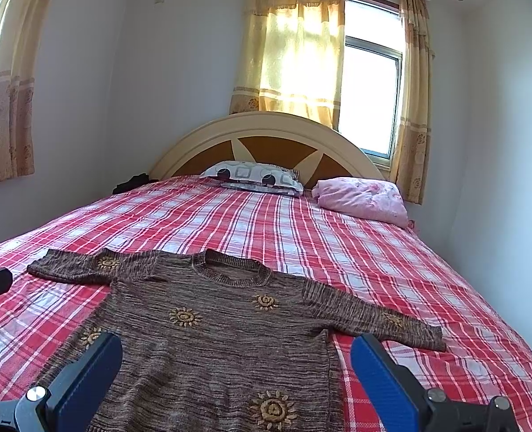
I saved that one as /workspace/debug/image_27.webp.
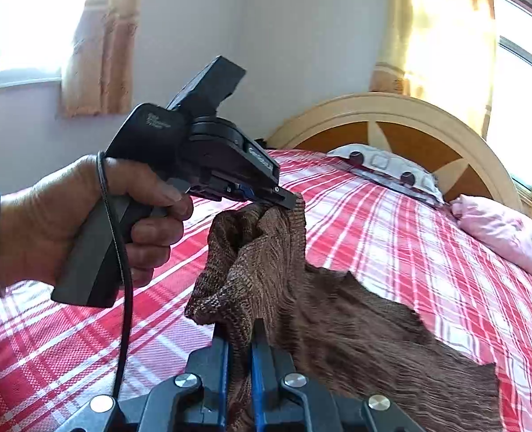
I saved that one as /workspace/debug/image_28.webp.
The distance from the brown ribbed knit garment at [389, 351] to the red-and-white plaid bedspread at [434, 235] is 0.68 meters.
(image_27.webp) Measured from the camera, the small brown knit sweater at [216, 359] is 0.35 meters away.
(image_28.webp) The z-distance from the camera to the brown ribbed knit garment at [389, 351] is 0.25 meters.
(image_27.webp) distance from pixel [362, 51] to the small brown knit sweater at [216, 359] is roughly 2.34 meters
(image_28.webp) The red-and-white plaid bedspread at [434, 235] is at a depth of 0.78 meters.
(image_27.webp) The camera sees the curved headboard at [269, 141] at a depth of 1.97 meters.
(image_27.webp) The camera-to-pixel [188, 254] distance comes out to 0.64 meters.
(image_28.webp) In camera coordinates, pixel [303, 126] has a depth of 1.81 meters.
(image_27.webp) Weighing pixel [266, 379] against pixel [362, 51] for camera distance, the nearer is pixel [266, 379].
